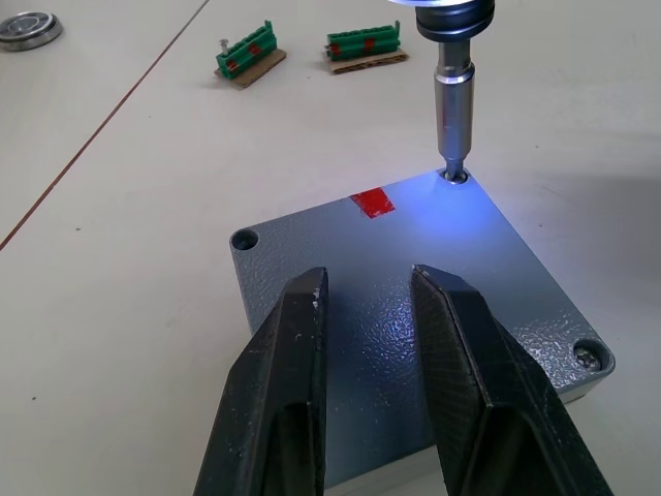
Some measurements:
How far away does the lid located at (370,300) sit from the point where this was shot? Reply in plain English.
About 10.5 centimetres.

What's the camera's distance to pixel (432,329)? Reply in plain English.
It's roughly 8.4 centimetres from the lens.

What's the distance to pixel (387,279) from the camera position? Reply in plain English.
Around 10.9 centimetres.

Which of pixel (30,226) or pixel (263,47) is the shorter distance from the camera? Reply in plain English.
Pretty sure it's pixel (30,226).

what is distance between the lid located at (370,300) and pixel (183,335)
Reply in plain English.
Just about 9.3 centimetres.

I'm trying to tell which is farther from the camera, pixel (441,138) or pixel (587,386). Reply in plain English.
Pixel (441,138), by depth.

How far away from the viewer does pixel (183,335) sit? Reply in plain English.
Close to 16.3 centimetres.

